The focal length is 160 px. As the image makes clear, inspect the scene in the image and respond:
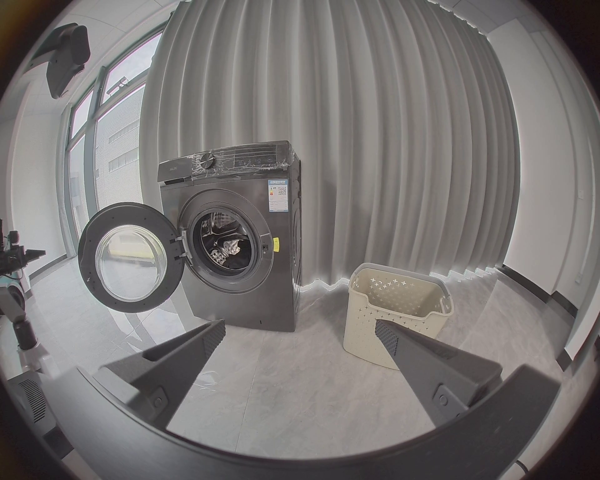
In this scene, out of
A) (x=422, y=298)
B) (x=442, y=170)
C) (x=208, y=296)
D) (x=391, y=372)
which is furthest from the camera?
(x=442, y=170)

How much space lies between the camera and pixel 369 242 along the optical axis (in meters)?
1.011

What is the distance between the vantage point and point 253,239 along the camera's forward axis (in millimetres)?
600

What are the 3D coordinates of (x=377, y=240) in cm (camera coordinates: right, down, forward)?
(51.7, 0.2, 102.6)

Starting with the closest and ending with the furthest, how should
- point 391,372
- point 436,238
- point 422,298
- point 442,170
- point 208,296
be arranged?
point 391,372 < point 422,298 < point 208,296 < point 442,170 < point 436,238

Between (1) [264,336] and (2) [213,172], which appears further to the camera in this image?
(1) [264,336]

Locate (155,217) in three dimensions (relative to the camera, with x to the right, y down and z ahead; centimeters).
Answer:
(-56.5, -8.9, 50.3)

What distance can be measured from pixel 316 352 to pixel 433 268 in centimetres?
114.5

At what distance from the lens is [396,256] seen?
104.7 cm

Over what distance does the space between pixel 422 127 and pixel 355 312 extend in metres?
1.156

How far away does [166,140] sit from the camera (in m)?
0.824

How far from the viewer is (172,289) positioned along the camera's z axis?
1.925 ft

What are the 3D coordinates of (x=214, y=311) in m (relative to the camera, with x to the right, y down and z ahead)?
(-0.446, 0.369, 0.745)

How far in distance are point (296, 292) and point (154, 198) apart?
1.268 meters

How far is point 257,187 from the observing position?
1.732 feet

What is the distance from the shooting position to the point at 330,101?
2.465 feet

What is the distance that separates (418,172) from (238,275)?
1205 millimetres

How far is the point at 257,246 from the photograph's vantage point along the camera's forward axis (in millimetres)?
610

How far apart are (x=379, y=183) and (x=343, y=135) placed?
35.5 cm

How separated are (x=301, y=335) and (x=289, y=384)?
258 millimetres

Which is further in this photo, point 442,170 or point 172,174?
point 442,170

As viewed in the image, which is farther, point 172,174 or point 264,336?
point 264,336

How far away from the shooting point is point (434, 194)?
0.895m
